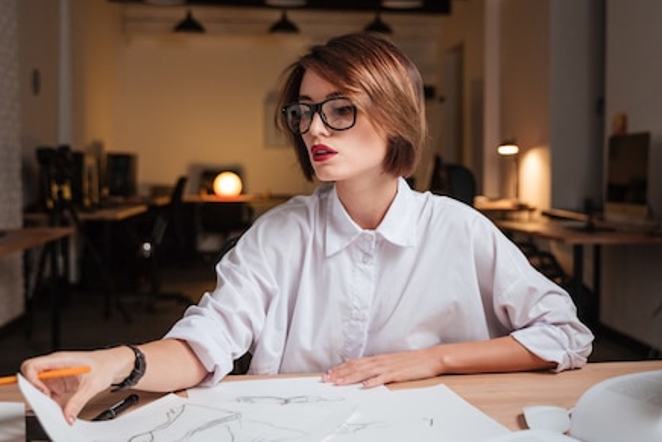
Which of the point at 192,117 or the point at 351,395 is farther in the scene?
the point at 192,117

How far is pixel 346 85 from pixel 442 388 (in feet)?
1.74

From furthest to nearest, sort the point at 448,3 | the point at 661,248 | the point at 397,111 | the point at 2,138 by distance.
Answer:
the point at 448,3
the point at 2,138
the point at 661,248
the point at 397,111

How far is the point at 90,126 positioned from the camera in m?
9.16

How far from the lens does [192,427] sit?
1077mm

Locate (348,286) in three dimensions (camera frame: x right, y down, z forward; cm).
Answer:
(3, 12, 156)

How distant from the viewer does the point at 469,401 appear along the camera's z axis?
3.91 ft

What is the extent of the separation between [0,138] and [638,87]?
13.5 feet

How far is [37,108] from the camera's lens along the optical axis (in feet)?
23.6

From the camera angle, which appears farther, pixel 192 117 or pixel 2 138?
pixel 192 117

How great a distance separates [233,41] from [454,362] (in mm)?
10343

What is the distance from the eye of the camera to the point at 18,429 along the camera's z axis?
3.34 feet

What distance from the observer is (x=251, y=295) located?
151 cm

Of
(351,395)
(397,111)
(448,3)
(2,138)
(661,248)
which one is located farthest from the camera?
(448,3)

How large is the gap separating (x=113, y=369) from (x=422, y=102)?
751 millimetres

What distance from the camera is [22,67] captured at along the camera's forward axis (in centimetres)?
672

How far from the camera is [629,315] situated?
5.27 meters

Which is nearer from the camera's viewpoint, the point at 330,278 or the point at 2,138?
the point at 330,278

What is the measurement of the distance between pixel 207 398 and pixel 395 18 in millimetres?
10521

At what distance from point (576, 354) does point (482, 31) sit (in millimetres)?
7701

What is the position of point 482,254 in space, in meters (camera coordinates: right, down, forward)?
(0.28, 0.06, 1.57)

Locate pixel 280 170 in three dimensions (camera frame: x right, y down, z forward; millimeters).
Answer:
(-669, -662, 11187)

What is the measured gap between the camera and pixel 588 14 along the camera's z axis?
6.51 meters
